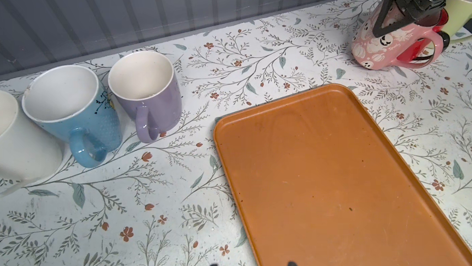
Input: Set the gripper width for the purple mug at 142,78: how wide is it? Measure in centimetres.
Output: 8.0
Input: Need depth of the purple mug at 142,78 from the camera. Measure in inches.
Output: 13.9
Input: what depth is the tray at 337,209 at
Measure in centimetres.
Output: 32.5
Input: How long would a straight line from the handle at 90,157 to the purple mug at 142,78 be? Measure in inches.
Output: 5.6
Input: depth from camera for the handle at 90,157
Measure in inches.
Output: 10.4
